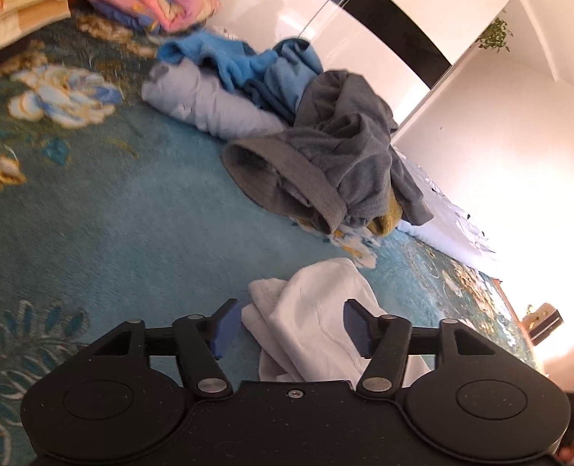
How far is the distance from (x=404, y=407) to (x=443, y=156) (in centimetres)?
334.7

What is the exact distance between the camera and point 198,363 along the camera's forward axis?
0.222 feet

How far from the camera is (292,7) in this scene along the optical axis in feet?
4.105

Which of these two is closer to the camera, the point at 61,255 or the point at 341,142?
the point at 61,255

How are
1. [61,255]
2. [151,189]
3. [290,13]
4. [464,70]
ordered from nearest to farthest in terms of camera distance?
[61,255] < [151,189] < [290,13] < [464,70]

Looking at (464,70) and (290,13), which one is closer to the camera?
(290,13)

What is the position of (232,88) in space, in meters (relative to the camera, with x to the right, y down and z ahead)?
(-0.092, -0.242, 0.424)

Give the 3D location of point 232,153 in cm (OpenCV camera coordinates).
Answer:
(-7.5, -10.8, 36.7)

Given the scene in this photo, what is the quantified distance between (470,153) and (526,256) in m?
1.287

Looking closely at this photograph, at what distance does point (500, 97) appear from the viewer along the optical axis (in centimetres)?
215.7

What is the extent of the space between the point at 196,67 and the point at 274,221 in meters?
0.286

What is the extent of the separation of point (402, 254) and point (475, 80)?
3405 millimetres

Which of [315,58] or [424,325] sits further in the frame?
[315,58]

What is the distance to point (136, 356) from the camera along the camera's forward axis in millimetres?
66

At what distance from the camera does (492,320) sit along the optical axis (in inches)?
24.68

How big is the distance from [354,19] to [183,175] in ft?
5.612

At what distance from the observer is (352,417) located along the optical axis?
0.049 m

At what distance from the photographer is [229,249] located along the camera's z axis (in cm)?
26.9

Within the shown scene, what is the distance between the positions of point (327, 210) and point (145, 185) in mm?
226

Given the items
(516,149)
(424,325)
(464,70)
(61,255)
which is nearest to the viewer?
(61,255)

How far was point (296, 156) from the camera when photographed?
1.159 ft

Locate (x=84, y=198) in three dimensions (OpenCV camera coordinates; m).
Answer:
(-0.177, -0.030, 0.198)

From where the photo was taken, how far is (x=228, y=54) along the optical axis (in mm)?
393
